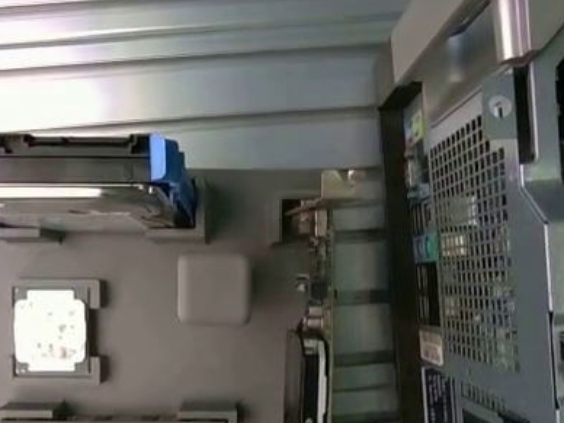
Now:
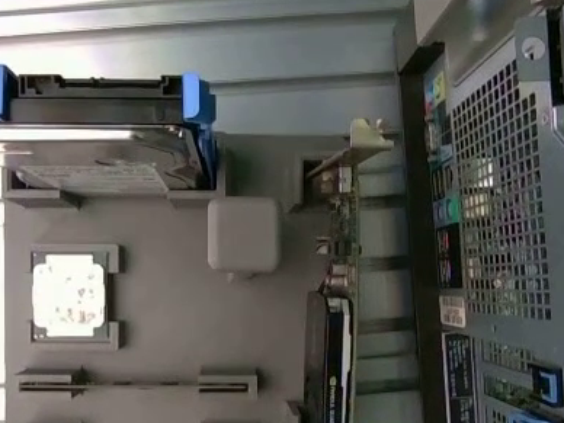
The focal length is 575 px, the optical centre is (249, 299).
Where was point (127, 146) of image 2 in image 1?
[97, 202]
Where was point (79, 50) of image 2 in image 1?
[63, 84]
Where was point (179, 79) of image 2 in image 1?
[147, 138]
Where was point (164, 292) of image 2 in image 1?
[146, 326]
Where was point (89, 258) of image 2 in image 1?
[70, 293]
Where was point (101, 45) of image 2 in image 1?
[85, 79]
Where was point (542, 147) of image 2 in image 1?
[510, 202]
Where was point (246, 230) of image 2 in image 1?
[215, 285]
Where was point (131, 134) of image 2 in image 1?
[101, 192]
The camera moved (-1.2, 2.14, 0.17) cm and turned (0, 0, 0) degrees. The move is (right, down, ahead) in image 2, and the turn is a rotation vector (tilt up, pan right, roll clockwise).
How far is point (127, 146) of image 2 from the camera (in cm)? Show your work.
Match in image 1: (97, 202)
Lens distortion: small
With the camera's turn undone = (97, 202) rotated by (0, 0, 0) degrees = (97, 202)
Parallax in y = 202 - 146 = 56 px
Pixels from centre = 202 - 299 = -97 px
Depth = (focal length * move down - pixels from centre * move ahead) / parallax = (575 * 2.14 - (-97) * 0.17) / 56 = (1230.5 - (-16.49)) / 56 = 1246.99 / 56 = 22.3 cm
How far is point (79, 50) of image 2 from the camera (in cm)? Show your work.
Match in image 1: (63, 84)
Lens distortion: small
With the camera's turn undone = (63, 84) rotated by (0, 0, 0) degrees = (63, 84)
Parallax in y = 84 - 50 = 34 px
Pixels from centre = 84 - 299 = -215 px
Depth = (focal length * move down - pixels from centre * move ahead) / parallax = (575 * 2.14 - (-215) * 0.17) / 34 = (1230.5 - (-36.55)) / 34 = 1267.05 / 34 = 37.3 cm
